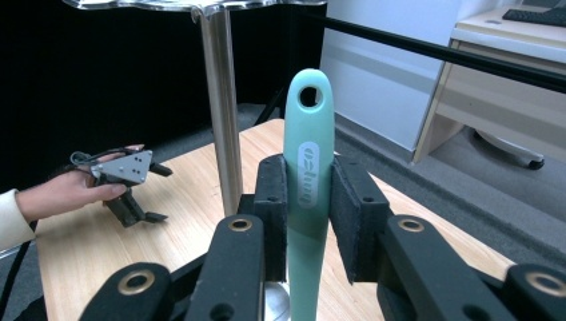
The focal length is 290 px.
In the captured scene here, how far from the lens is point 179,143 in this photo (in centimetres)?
178.6

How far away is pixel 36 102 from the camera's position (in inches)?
44.50

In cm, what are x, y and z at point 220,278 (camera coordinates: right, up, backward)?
(-1.1, -2.1, -5.2)

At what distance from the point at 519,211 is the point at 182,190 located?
1.534m

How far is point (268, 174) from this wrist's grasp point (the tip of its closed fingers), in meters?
0.027

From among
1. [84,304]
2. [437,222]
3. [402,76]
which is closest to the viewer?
[84,304]

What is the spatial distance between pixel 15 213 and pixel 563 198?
2038 mm

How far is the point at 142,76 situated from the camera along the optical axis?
4.554ft

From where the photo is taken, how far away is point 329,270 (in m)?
0.453

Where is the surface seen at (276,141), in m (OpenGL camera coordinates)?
(-0.014, 0.048, -0.737)

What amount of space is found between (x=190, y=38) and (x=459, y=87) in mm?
1315

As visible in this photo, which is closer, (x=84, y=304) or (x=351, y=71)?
(x=84, y=304)

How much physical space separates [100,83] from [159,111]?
321 millimetres

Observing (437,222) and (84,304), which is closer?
(84,304)

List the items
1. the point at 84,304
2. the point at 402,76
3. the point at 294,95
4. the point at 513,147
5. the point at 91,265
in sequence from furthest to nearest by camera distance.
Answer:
the point at 513,147
the point at 402,76
the point at 91,265
the point at 84,304
the point at 294,95

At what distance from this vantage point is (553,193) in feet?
4.770

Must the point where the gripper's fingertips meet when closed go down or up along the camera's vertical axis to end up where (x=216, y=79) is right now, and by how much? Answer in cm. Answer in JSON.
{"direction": "up", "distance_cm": 5.6}

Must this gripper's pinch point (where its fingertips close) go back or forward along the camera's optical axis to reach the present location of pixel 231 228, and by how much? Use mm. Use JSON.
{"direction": "back", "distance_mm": 45}

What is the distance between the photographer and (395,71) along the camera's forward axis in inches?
59.00

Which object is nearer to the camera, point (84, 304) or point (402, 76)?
point (84, 304)

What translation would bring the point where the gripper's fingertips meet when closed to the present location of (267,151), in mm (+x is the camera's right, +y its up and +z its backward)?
(-45, 27, -590)

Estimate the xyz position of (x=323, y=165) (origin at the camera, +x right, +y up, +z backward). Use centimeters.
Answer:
(1.4, -0.2, -9.9)

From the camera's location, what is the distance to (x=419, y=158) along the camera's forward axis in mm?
1649

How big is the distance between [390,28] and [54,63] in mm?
1470

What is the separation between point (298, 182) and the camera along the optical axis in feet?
0.337

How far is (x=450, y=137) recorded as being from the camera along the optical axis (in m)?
1.836

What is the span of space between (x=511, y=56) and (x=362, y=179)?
1.384 m
